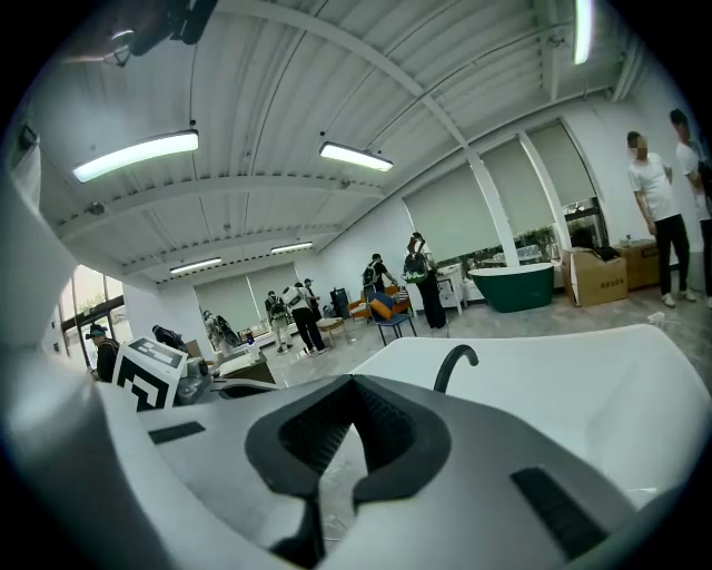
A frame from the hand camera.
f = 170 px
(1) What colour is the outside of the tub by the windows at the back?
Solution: The outside of that tub is dark green.
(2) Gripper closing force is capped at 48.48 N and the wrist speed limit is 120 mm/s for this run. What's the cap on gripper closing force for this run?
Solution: The gripper closing force is capped at 48.48 N.
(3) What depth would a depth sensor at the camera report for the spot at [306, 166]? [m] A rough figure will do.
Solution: About 1.9 m.
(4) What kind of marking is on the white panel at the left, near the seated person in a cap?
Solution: It has a bold black-and-white blocky square pattern, like a fiducial marker.
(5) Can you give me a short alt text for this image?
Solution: Fisheye view past a gripper of a bright white room with several people standing around and tubs on the floor.
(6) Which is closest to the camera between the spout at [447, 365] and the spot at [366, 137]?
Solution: The spout at [447, 365] is nearer the lens.
